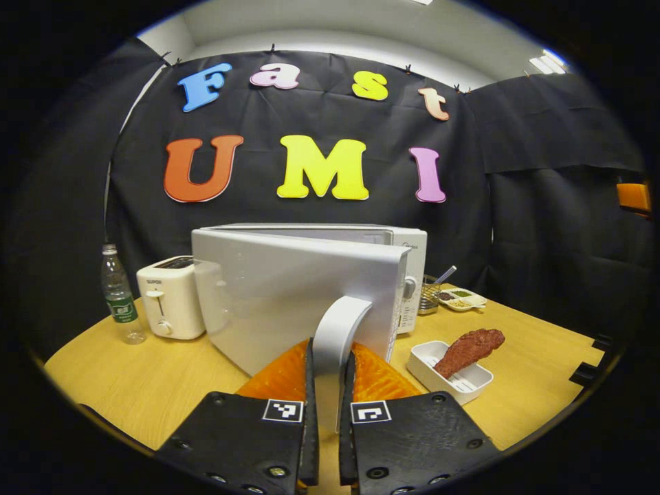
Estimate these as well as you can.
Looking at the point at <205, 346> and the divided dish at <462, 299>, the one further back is the divided dish at <462, 299>.
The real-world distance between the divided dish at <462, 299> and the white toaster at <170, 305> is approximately seventy-four centimetres.
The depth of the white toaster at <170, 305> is thirty centimetres.
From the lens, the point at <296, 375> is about nine centimetres away.
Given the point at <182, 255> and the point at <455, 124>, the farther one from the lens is the point at <455, 124>.
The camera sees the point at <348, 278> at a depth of thirteen centimetres.
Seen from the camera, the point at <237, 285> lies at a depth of twenty centimetres.
